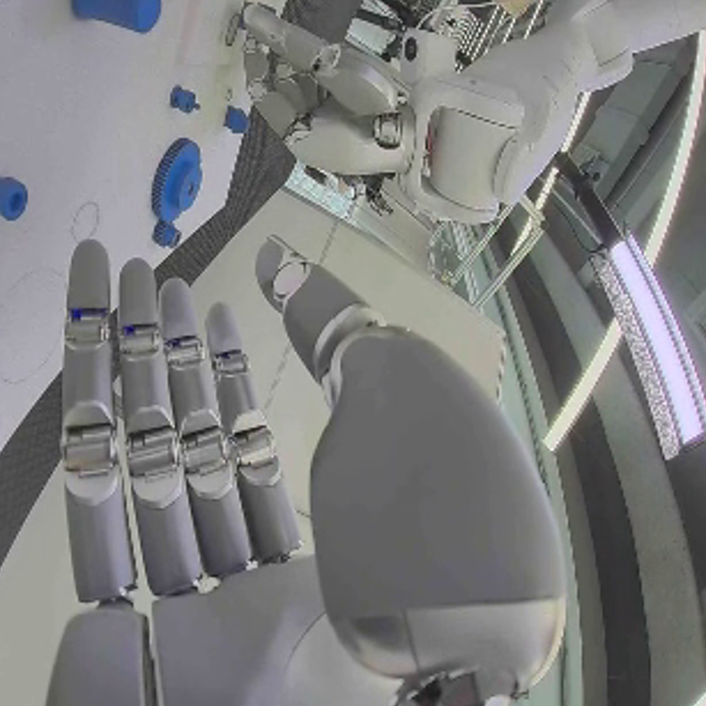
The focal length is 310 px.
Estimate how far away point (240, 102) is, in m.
0.293
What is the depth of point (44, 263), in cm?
14.2
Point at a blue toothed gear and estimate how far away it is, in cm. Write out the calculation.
Position in the image: (178, 180)
Edge pixels: (157, 241), (190, 141)
Size in the image = √((190 − 157)² + (241 − 141)²) = 105 px
Physical size ≈ 8.0 cm
Distance from the camera = focal length × physical size ÷ size in the image = 310 × 8.0 ÷ 105 = 23.6 cm
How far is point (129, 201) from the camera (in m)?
0.203
